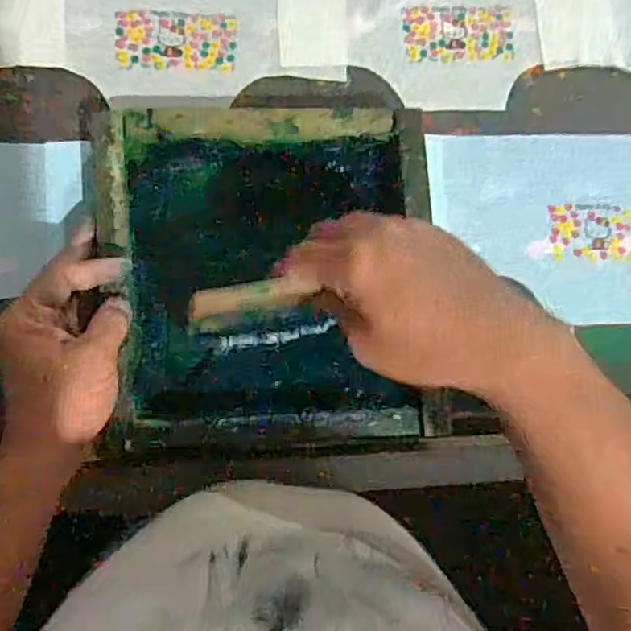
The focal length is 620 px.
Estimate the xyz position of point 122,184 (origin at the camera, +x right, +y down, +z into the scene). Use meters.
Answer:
(-0.143, -0.097, 0.442)

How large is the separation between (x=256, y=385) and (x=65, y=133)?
254 millimetres

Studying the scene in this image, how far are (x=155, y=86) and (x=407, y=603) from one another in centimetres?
41.9

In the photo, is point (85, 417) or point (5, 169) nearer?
point (85, 417)

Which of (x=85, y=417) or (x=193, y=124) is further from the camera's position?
(x=193, y=124)

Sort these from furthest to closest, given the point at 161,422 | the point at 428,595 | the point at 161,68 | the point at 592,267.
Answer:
the point at 592,267, the point at 161,68, the point at 161,422, the point at 428,595

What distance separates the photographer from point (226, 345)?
0.47 metres

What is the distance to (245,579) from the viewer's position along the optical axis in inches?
12.77

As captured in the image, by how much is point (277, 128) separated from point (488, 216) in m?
0.20

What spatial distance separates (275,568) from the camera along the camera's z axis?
333mm

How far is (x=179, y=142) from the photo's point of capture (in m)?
0.45

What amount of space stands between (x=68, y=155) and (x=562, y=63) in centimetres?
43.6

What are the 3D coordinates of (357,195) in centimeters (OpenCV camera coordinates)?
(3.0, -9.2, 47.5)

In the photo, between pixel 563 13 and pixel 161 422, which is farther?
pixel 563 13

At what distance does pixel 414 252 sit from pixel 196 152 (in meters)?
0.20

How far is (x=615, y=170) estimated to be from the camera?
0.57 meters

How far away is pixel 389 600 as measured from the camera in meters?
0.33

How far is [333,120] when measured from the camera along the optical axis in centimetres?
47.7

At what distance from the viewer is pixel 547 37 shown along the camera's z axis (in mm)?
568

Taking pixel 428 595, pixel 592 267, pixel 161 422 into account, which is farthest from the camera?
pixel 592 267

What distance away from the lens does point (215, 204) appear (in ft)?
1.52

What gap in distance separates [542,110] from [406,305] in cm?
32.7

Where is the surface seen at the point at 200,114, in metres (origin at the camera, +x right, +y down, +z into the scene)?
(-0.088, -0.152, 0.457)
